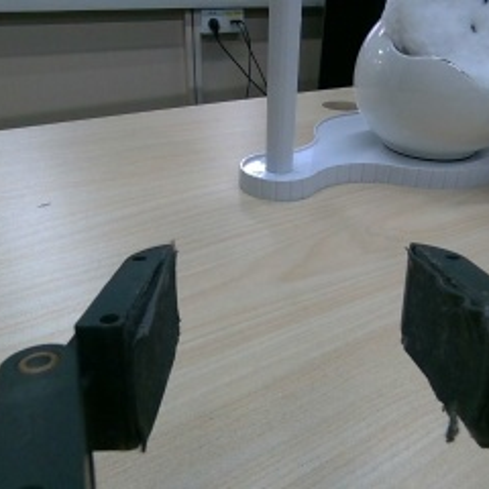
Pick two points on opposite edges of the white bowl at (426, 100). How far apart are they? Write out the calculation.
Physical size: about 7.1 cm
Edge pixels: (411, 155), (452, 64)
Size in the image = sqrt((452 - 411)^2 + (155 - 64)^2) = 100 px
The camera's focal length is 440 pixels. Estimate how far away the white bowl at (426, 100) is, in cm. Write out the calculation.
Distance from the camera = focal length * physical size / size in the image = 440 * 7.1 / 100 = 31.2 cm
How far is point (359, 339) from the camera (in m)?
0.190
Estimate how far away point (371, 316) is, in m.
0.203
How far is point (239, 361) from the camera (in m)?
0.177
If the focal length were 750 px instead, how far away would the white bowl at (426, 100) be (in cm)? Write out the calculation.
Distance from the camera = focal length * physical size / size in the image = 750 * 7.1 / 100 = 53.2 cm
